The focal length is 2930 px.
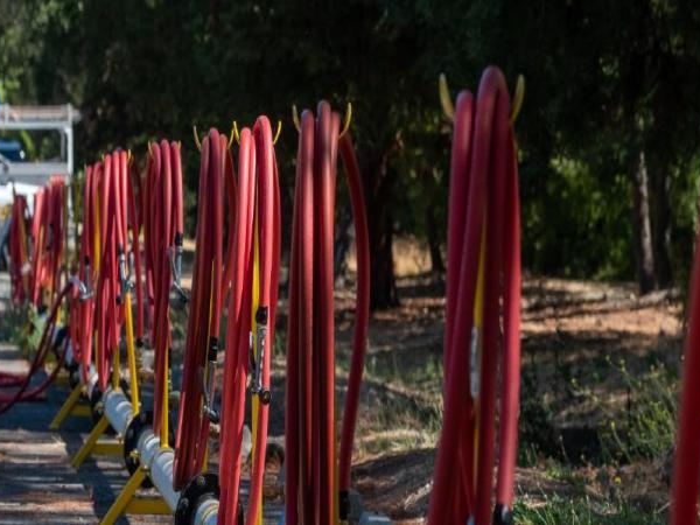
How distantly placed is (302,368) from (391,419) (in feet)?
32.9

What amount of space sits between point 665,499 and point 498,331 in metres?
6.78

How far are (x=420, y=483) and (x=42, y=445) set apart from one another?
4721 millimetres

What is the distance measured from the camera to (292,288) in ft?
29.1

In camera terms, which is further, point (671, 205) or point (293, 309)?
point (671, 205)

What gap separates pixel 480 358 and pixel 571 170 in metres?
40.2

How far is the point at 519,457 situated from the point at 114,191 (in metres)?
2.81

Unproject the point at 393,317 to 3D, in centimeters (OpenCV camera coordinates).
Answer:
(55, 70, 3675)

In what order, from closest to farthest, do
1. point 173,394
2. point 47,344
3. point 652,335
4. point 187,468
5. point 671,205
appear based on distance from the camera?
point 187,468
point 173,394
point 47,344
point 652,335
point 671,205

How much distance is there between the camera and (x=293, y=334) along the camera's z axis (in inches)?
350

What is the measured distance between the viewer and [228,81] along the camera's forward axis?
2819cm

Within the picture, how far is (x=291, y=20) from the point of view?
2755 cm

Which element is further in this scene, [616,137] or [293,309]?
[616,137]

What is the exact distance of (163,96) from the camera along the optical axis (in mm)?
35870

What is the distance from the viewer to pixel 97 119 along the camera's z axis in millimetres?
64123

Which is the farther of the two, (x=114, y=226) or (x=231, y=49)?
(x=231, y=49)

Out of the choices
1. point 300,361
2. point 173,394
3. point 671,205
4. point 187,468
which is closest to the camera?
point 300,361

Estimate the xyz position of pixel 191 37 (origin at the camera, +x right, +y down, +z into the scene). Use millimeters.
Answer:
(-1735, -2465, 32125)

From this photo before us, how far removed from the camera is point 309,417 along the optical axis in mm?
8699

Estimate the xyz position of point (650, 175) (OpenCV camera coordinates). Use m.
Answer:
(3.69, -1.07, 36.08)

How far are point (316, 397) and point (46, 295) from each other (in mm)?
17834

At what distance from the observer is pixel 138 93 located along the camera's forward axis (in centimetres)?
3763

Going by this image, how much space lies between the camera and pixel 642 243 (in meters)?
38.5
